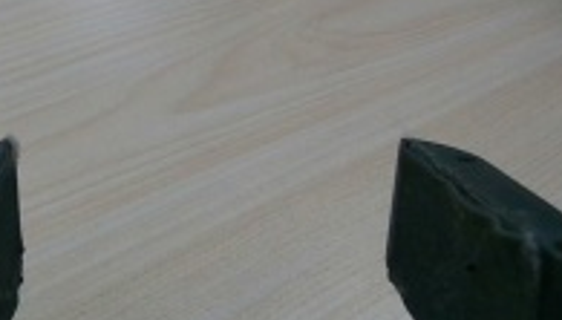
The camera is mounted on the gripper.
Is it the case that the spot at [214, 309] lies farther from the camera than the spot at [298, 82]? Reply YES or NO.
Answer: NO.
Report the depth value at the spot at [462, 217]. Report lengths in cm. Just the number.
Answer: 8.6
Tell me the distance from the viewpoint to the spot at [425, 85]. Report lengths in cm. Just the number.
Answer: 25.4
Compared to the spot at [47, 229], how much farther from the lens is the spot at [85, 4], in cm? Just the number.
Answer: 11.1
